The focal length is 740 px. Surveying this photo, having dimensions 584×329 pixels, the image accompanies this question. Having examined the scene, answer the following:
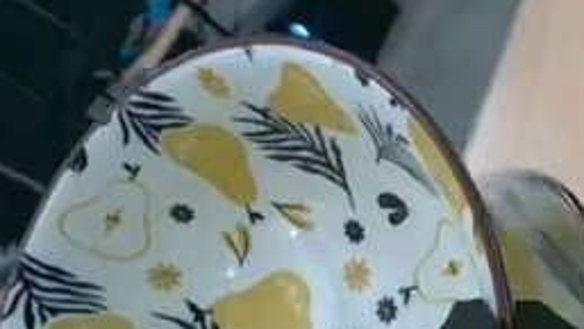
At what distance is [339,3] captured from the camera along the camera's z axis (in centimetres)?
331.0

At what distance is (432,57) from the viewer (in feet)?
9.23

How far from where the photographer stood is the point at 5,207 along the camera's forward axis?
3.24 meters

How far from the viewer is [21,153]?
328.8 cm

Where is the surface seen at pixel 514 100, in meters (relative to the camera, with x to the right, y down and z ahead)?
(0.108, -0.031, 0.346)

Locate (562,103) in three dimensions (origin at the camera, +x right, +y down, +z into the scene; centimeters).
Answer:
(11.9, -2.8, 31.1)

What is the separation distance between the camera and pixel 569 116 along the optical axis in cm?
30.1

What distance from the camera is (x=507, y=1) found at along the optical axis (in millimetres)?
2563

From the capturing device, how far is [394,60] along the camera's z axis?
314.5cm

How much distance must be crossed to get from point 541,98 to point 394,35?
3074 millimetres

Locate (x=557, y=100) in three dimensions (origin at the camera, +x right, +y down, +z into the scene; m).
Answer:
(0.118, -0.029, 0.315)

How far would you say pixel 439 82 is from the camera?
8.626ft

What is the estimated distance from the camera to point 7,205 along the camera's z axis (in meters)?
3.25
